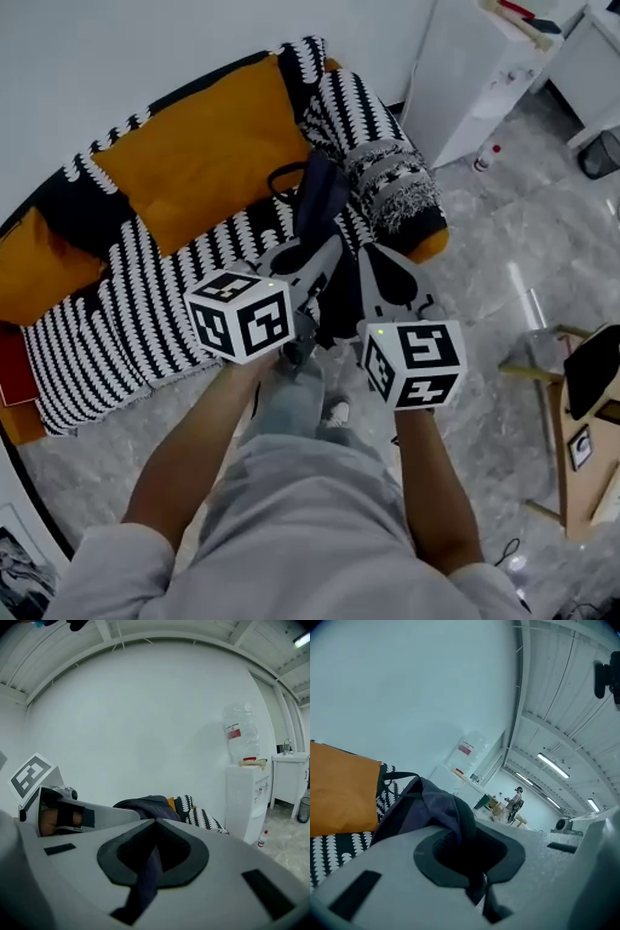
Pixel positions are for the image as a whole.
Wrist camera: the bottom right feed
What is the depth value of the spot at (x=479, y=793)?
[A] 2.73 m
[B] 1.91 m
B
Give the depth of the spot at (x=483, y=746) relative to the camera.
[A] 0.91 m
[B] 1.69 m
[C] 0.49 m
A
Is the spot at (x=391, y=709) less than 0.3 m away from where the picture was taken?
[A] No
[B] Yes
A
Tell me the distance from the camera to the spot at (x=518, y=697).
[A] 1.40 m
[B] 13.60 m
[C] 2.99 m
[D] 6.38 m
A
please estimate depth for the spot at (x=448, y=701)
[A] 0.93 m
[B] 0.40 m
[C] 0.61 m
[D] 0.26 m
C
Estimate the distance between the camera and the spot at (x=501, y=737).
[A] 5.43 m
[B] 2.79 m
[C] 20.48 m
[D] 10.54 m
B
Find the distance between the spot at (x=494, y=737) and the camera.
[A] 1.78 m
[B] 16.70 m
[C] 7.92 m
[D] 3.76 m
A
Please estimate how far the spot at (x=483, y=746) lies from the spot at (x=479, y=793).
[A] 2.76 m
[B] 1.84 m
[C] 4.14 m
[D] 1.22 m
D
